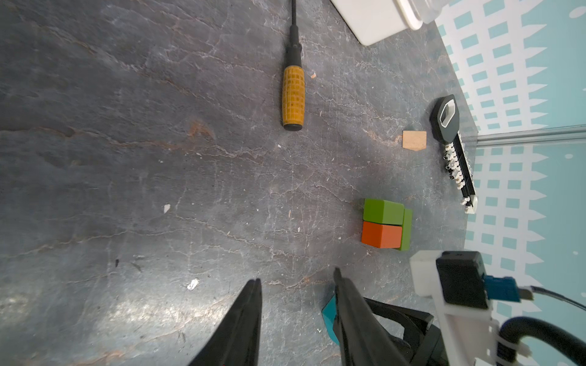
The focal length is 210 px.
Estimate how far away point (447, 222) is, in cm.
53.2
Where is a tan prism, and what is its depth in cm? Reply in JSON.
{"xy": [413, 139], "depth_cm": 36.4}
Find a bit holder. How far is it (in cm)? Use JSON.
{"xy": [456, 158], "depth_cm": 48.2}
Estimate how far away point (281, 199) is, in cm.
20.9
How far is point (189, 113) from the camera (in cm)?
15.5
